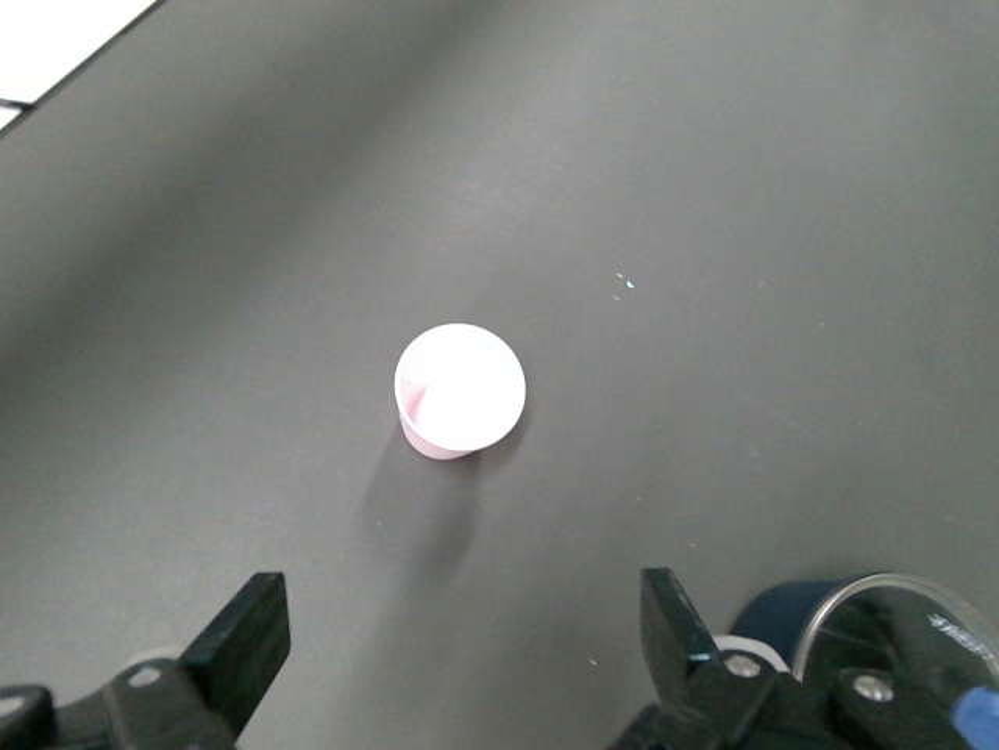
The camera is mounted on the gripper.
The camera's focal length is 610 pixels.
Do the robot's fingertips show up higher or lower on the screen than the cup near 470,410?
lower
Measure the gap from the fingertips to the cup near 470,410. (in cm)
about 26cm
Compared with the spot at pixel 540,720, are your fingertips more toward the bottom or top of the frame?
top
